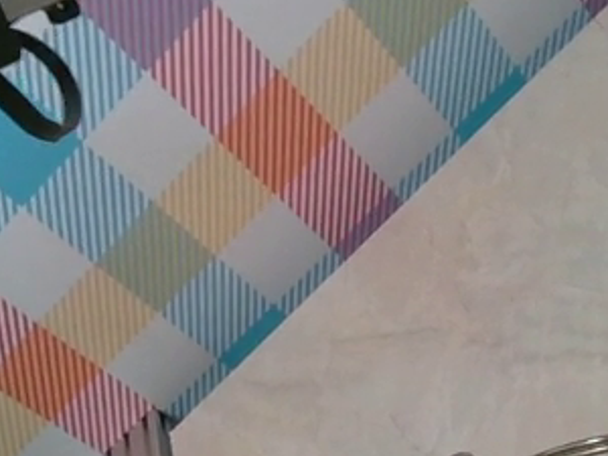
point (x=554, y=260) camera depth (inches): 22.6
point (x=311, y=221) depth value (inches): 32.8
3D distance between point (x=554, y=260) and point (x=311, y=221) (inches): 12.3
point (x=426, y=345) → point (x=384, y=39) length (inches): 12.7
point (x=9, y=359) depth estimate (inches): 31.6
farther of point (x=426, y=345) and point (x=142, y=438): point (x=142, y=438)
